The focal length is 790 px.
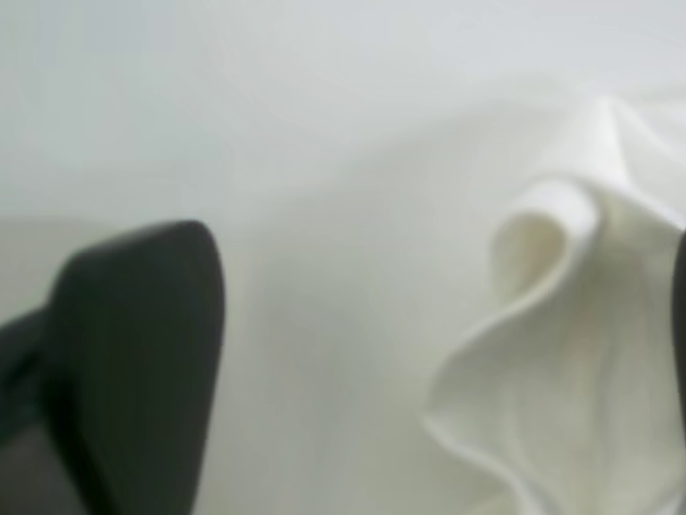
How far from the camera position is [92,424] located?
84mm

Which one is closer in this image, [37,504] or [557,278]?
[37,504]

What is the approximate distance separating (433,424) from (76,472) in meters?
0.07

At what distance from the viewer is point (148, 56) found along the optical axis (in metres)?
0.14

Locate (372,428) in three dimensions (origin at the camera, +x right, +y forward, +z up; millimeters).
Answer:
(6, 140, -31)

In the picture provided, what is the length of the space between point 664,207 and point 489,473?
0.180 feet

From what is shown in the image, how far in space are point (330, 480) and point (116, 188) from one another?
0.06 m

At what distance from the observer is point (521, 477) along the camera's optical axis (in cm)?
12.9

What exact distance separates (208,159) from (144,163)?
0.01 metres

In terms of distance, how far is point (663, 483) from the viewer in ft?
0.38

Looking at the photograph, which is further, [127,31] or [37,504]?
[127,31]

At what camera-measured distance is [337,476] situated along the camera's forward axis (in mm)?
141

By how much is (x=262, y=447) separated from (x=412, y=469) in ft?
0.09

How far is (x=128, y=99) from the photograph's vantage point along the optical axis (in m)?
0.14

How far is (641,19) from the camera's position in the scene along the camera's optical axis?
0.13 metres

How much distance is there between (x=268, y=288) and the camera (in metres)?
0.14

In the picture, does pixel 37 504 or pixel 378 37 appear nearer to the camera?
pixel 37 504

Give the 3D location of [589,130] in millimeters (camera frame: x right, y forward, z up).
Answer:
(42, 131, 21)

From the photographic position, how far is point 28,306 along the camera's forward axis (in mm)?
141

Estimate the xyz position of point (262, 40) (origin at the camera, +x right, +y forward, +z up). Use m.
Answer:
(-0.012, 0.135, 0.035)

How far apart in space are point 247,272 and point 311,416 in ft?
0.09
